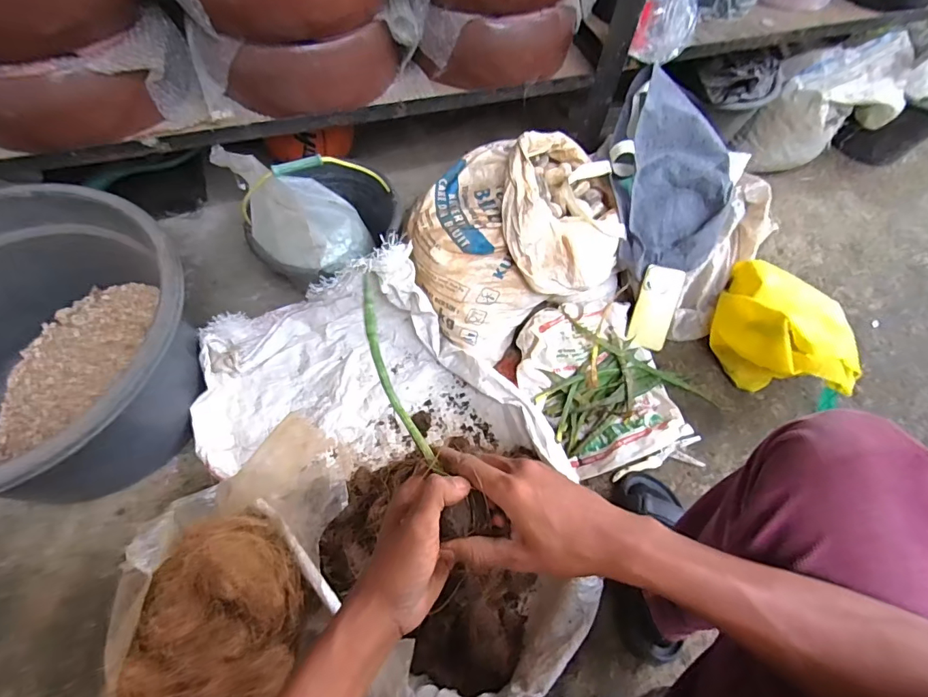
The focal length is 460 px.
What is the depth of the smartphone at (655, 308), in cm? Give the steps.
Edge pixels: (668, 268), (643, 348)
Real span across the line of sight ≈ 17.4 cm
Span in the image = √((668 − 643)² + (348 − 268)²) = 84 px
Depth = focal length × real span ÷ span in the image = 460 × 17.4 ÷ 84 = 95.3 cm
